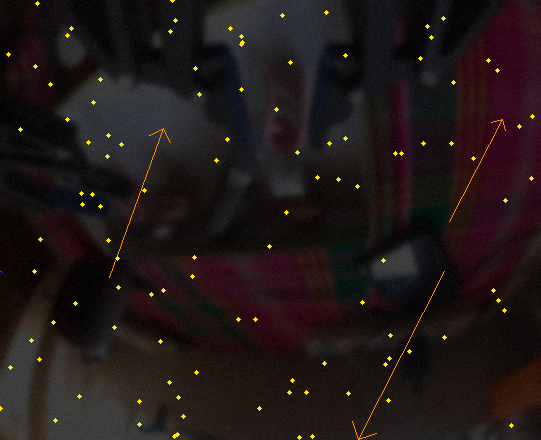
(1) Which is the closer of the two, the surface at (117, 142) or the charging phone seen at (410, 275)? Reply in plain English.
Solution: The surface at (117, 142) is closer to the camera.
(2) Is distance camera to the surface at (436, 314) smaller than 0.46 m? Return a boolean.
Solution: True
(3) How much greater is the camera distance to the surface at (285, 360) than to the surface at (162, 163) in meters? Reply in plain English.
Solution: Roughly 0.270 m.
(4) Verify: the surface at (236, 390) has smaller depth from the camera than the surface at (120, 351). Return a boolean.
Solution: True
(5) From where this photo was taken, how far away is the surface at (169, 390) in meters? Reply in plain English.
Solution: 0.430 m, roughly.
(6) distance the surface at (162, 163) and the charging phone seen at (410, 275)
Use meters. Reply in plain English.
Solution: About 0.243 m apart.
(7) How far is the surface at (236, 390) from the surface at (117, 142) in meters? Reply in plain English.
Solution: I get 0.489 m.
